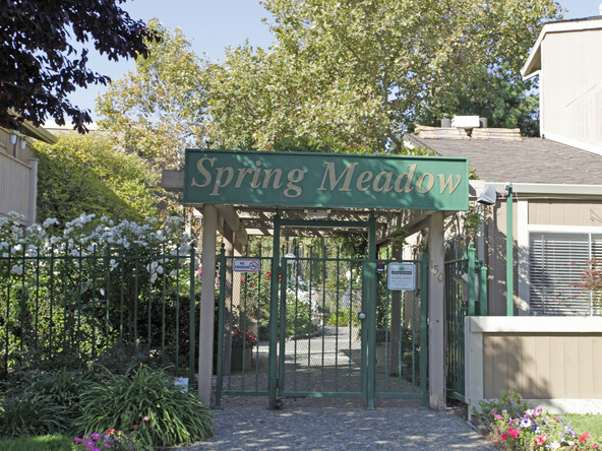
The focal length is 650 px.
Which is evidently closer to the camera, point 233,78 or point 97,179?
point 233,78

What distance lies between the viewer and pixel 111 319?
10.2 m

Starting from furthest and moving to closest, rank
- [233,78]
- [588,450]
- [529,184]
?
[233,78] > [529,184] > [588,450]

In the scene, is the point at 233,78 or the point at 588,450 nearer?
the point at 588,450

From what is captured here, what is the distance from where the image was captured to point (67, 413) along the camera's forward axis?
21.5 ft

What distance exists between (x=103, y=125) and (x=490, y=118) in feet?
55.2

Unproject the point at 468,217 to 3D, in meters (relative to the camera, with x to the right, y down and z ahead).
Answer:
(2.21, -0.10, 8.63)

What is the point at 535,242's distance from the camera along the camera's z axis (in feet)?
30.9

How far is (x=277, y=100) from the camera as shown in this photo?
20.5m

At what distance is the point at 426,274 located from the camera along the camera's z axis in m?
8.25

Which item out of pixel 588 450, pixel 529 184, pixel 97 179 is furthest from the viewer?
pixel 97 179

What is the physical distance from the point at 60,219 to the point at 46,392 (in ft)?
63.9

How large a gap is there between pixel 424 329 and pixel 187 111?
56.2 feet

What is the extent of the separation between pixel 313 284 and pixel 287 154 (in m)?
2.03

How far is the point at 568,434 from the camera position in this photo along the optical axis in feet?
18.8

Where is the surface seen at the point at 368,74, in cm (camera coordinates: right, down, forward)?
(213, -475, 2059)

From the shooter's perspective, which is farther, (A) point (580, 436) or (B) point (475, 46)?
(B) point (475, 46)

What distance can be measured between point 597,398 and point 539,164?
469 cm

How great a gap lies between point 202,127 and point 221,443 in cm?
1951

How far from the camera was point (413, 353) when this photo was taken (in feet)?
26.7

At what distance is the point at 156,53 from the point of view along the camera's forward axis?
2418 centimetres

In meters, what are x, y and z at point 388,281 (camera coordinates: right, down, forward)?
(1.09, 0.70, 8.13)

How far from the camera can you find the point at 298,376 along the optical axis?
34.4 ft
